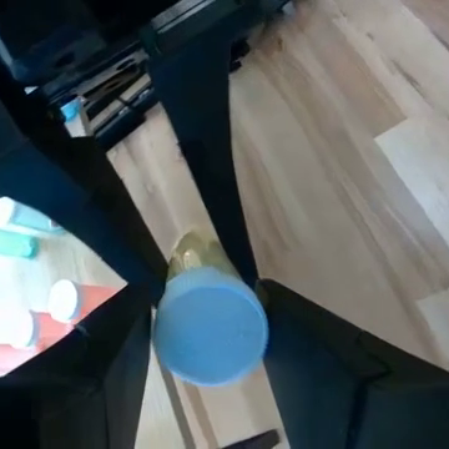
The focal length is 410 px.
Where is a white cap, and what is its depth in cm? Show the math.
Position in the image: (64, 307)
Edges: (64, 280), (64, 322)
Size in the image = 322 - 280 = 42 px
True size ≈ 2.7 cm
Distance = focal length × true size / size in the image = 410 × 2.7 / 42 = 26.4 cm
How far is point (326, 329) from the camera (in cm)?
7.6
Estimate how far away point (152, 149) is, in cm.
51.7
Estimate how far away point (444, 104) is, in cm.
34.5
